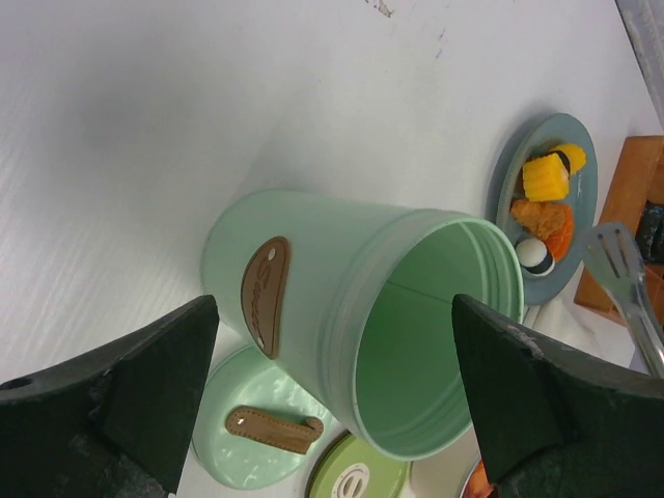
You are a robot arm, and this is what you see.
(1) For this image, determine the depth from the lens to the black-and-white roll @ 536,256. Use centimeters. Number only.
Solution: 43.3
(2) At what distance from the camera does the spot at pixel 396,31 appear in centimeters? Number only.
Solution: 30.9
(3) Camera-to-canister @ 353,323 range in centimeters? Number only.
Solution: 13.5
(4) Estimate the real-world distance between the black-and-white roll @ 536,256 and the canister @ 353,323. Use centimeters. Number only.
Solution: 36.4
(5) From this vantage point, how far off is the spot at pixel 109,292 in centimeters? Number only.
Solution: 22.4
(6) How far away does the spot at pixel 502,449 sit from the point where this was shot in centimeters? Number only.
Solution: 10.2
